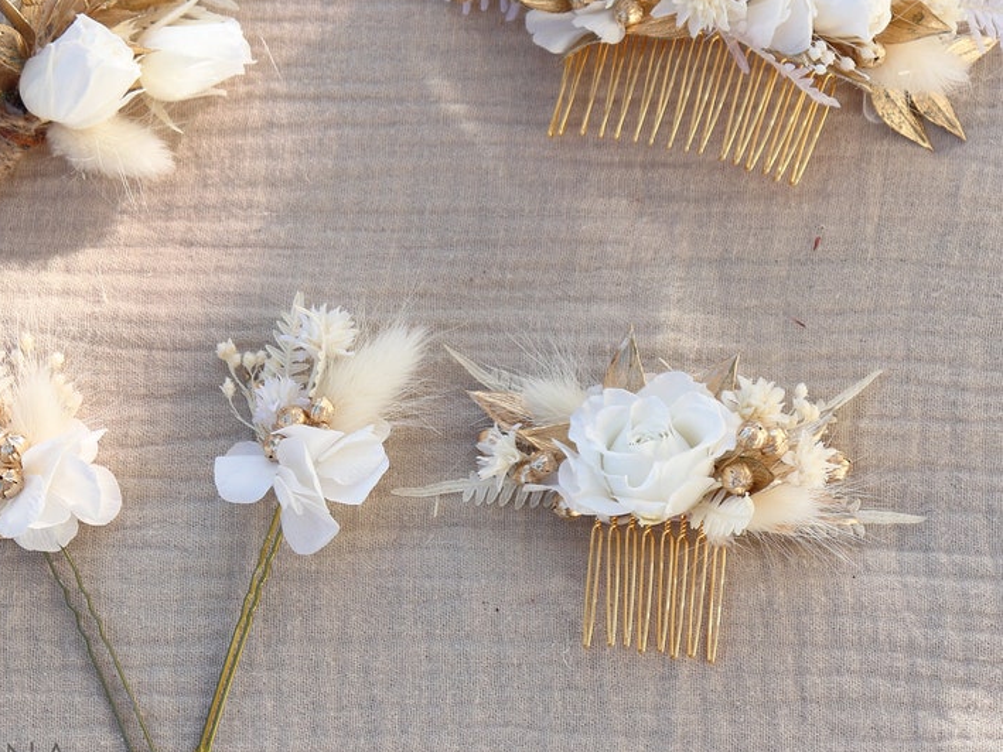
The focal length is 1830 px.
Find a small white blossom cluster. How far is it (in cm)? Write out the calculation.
Position in the image: (314, 416)
Endpoints: (283, 535), (348, 314)
Size in pixels = √((348 - 283)² + (535 - 314)²) = 230 px
Actual size ≈ 6.4 cm
Distance from the camera = focal length · actual size / size in pixels = 1830 · 6.4 / 230 = 50.9 cm
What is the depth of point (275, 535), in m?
0.511
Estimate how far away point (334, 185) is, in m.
0.530
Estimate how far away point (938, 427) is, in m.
0.518
